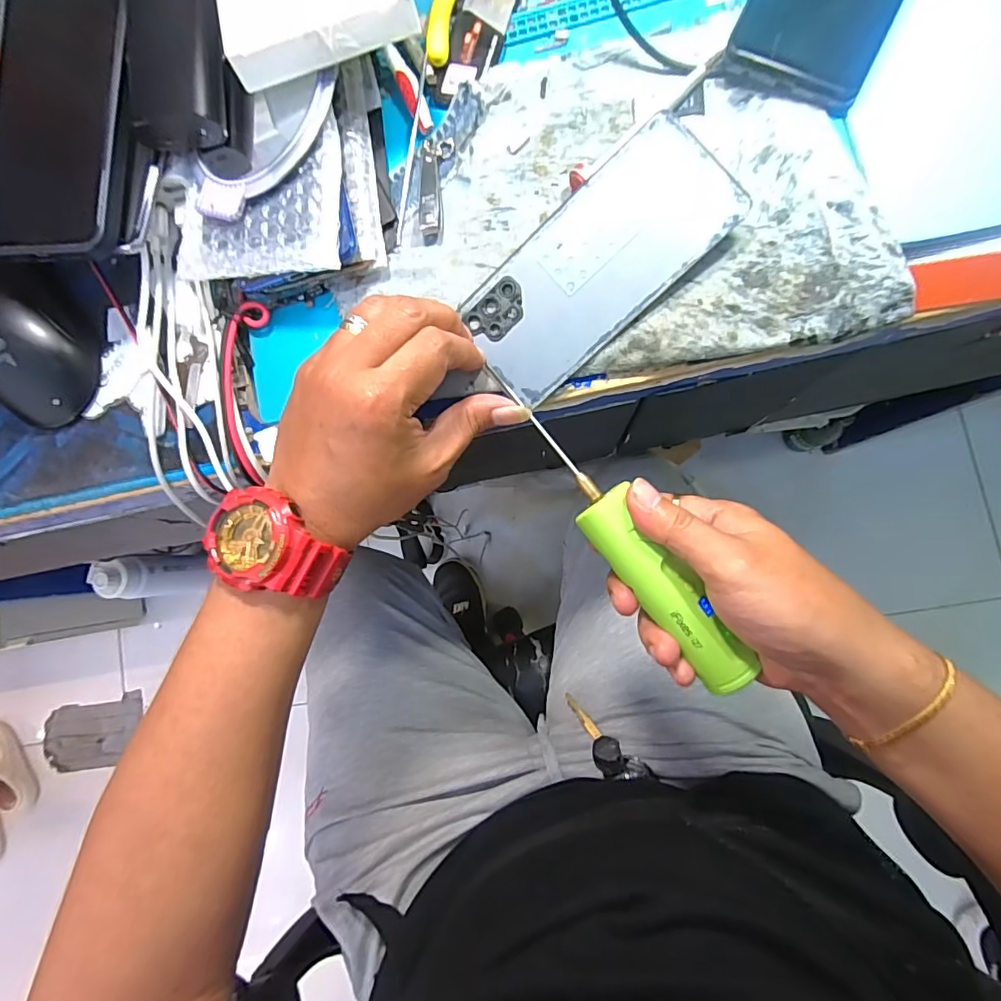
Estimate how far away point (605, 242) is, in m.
0.272
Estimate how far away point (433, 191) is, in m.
0.291
